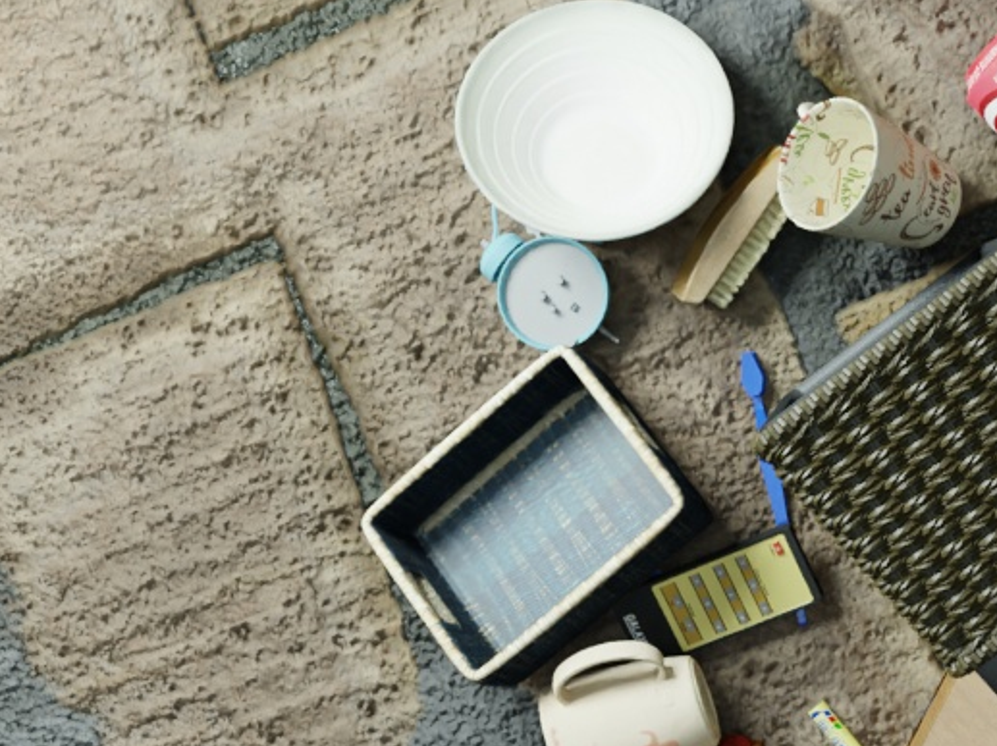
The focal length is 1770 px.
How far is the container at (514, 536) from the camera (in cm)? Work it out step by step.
Edges: (419, 618), (647, 428)
Physical size across the line of sight ~ 19.5 cm
Size in pixels = sqrt((647 - 419)**2 + (618 - 428)**2) = 297 px
Depth = focal length * physical size / size in pixels = 1770 * 19.5 / 297 = 116.2 cm
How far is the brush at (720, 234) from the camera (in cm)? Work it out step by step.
Edges: (782, 149), (674, 294)
Physical size across the line of sight ~ 11.8 cm
Size in pixels = sqrt((782 - 674)**2 + (294 - 149)**2) = 181 px
Depth = focal length * physical size / size in pixels = 1770 * 11.8 / 181 = 115.4 cm
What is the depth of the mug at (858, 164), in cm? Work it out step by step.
Edges: (776, 183), (961, 184)
Physical size across the line of sight ~ 11.6 cm
Size in pixels = sqrt((961 - 776)**2 + (184 - 183)**2) = 185 px
Depth = focal length * physical size / size in pixels = 1770 * 11.6 / 185 = 111.0 cm
